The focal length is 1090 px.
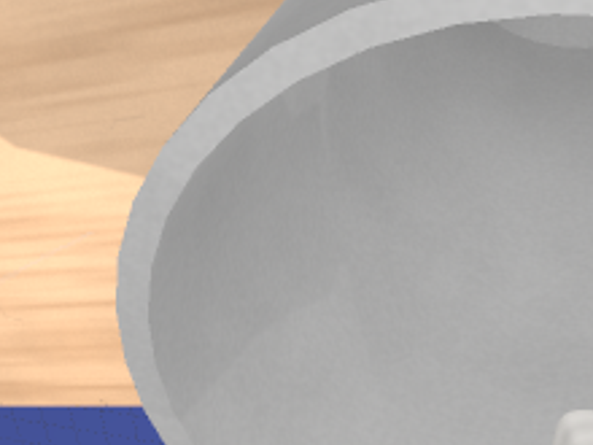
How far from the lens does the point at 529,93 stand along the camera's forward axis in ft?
0.56

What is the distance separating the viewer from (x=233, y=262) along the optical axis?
112 mm

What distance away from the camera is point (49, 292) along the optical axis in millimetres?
249

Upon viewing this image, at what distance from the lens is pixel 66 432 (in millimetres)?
284

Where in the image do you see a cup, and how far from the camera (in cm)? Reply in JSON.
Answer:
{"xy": [526, 198], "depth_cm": 15.5}

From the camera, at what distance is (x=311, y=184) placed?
0.13 metres

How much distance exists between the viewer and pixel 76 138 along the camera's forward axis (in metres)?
0.22

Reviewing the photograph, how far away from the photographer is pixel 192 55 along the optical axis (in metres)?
0.20
